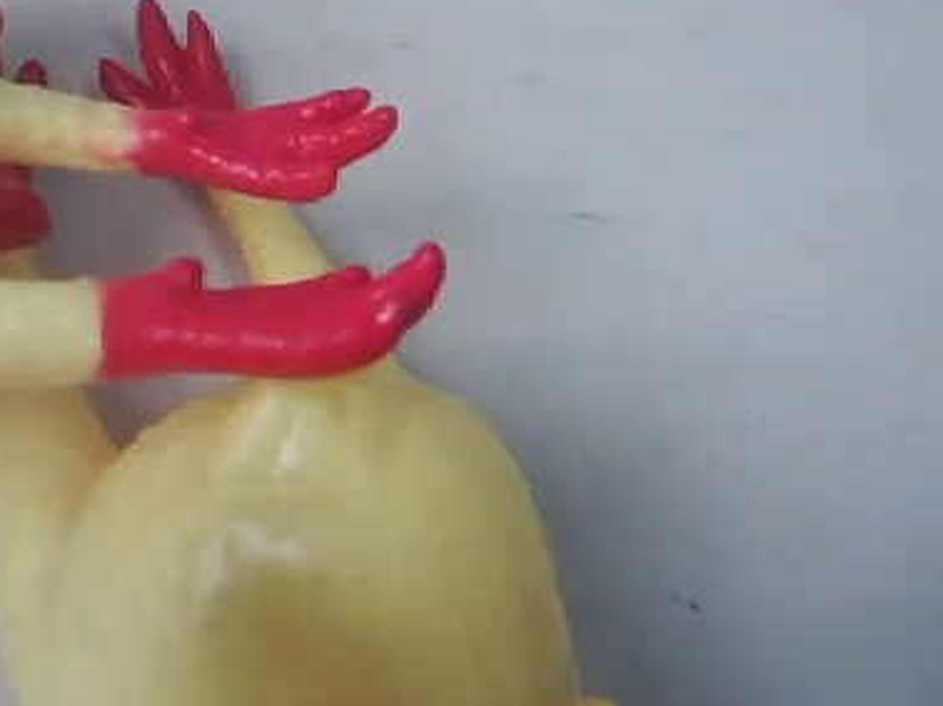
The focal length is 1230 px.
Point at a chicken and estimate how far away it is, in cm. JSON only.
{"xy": [280, 614], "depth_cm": 16.6}
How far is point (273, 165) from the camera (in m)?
0.207
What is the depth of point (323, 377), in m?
0.172
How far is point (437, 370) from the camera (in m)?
0.272
